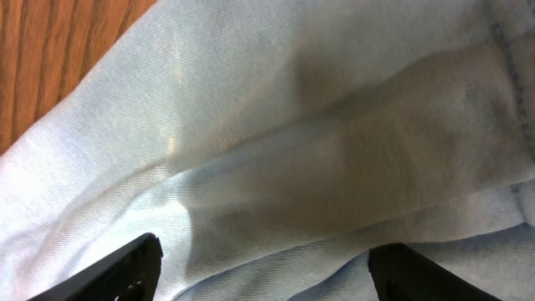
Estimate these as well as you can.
**lateral/vertical alignment correction for the cloth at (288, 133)
Reply in plain English.**
Shift it 0.8cm to the right and 3.8cm up.

**Along the approach vector, what's the offset from the TCP to the cloth? Reply in plain English.**
1.4cm.

